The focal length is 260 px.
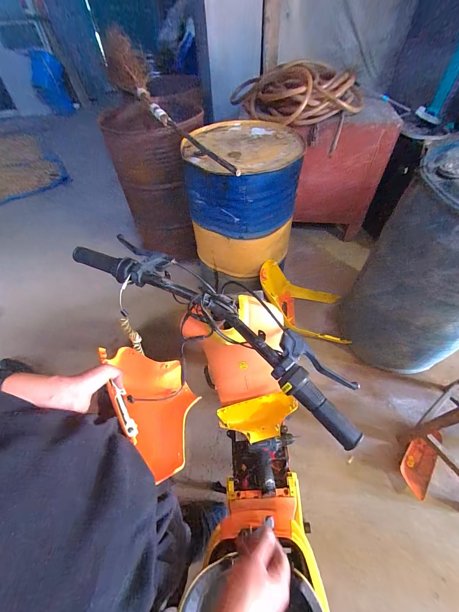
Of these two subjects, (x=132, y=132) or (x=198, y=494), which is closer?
(x=198, y=494)

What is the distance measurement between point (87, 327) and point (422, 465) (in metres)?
2.397

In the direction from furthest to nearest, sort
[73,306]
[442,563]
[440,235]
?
[73,306]
[442,563]
[440,235]

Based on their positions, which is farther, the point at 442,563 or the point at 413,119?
the point at 413,119

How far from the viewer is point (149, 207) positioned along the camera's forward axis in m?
1.710

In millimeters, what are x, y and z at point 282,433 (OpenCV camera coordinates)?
(204, 491, 1001)

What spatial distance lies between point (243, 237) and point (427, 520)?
139.9 centimetres

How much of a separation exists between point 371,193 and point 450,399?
131.6 cm

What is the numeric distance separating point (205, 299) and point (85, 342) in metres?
2.063

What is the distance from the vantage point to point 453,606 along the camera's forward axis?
89.6cm

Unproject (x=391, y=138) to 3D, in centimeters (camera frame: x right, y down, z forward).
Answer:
(91.4, -94.2, 146.0)

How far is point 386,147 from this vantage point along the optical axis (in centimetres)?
149.9

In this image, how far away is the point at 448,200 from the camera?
0.792 metres

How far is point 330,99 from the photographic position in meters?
1.390

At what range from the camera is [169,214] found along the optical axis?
158.6 centimetres

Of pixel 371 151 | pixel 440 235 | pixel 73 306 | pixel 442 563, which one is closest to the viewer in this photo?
pixel 440 235

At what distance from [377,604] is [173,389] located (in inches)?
44.46

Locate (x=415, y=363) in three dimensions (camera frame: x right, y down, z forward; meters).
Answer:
(0.932, 0.290, 1.297)

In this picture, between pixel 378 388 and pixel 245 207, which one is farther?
pixel 378 388

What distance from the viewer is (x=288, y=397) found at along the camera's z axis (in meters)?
1.032

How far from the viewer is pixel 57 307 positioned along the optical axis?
7.273 ft

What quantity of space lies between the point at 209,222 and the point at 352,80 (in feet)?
3.516

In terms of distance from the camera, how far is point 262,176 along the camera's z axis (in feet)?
3.357
